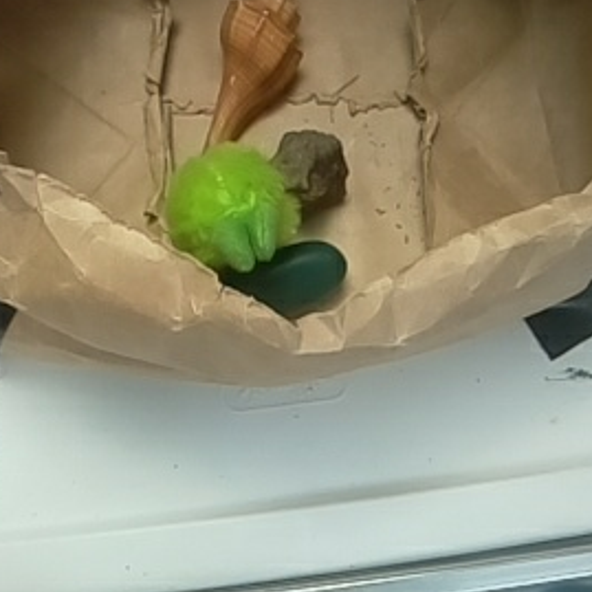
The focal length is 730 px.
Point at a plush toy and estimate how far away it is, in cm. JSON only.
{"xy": [232, 203], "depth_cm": 23.3}
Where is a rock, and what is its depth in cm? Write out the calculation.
Position in the image: (313, 166)
Endpoints: (292, 132), (338, 204)
Size in the image = √((338 − 292)² + (204 − 132)²) = 85 px
Actual size ≈ 3.3 cm
Distance from the camera = focal length × actual size / size in the image = 730 × 3.3 / 85 = 28.3 cm
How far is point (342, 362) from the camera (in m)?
0.165
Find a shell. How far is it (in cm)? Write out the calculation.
Position in the image: (258, 49)
Endpoints: (223, 57), (298, 66)
Size in the image = √((298 − 223)² + (66 − 57)²) = 76 px
Actual size ≈ 3.0 cm
Distance from the camera = focal length × actual size / size in the image = 730 × 3.0 / 76 = 28.8 cm
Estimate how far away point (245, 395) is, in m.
0.291
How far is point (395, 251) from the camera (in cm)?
29.3
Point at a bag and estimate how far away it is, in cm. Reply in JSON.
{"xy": [73, 278], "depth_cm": 16.2}
